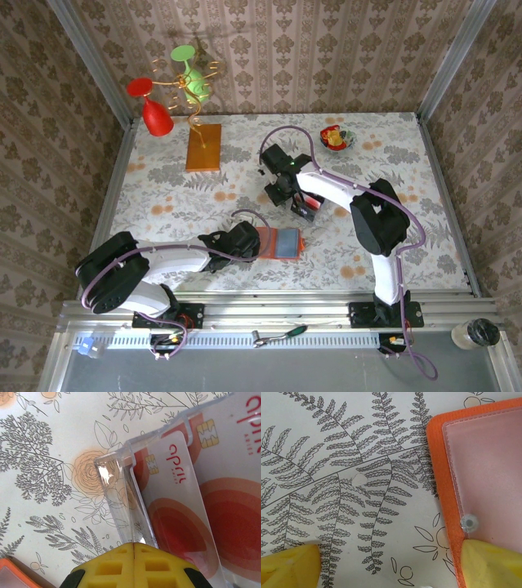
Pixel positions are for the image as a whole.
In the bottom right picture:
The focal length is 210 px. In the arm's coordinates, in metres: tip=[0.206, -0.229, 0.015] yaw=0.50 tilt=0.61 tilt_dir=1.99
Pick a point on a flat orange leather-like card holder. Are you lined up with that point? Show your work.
Flat orange leather-like card holder: at (504, 458)
Going straight down, the gripper lands at: (390, 551)
Error right in the image ≈ 0.055 m
Error up in the image ≈ 0.042 m
Image right, in the arm's axes = (cos(yaw), sin(yaw)) = (cos(0.50), sin(0.50)) = (0.878, 0.479)
Image up, in the arm's axes = (-sin(yaw), cos(yaw)) = (-0.479, 0.878)
Move = error right * image right + error up * image up = 0.055 * (0.878, 0.479) + 0.042 * (-0.479, 0.878) = (0.028, 0.063) m
Target = tip + move = (0.206, -0.229) + (0.028, 0.063) = (0.234, -0.166) m
Distance to move = sqrt(0.028^2 + 0.063^2) = 0.069 m
Lined up (within 0.02 m)? 0.069 >= 0.02, so no
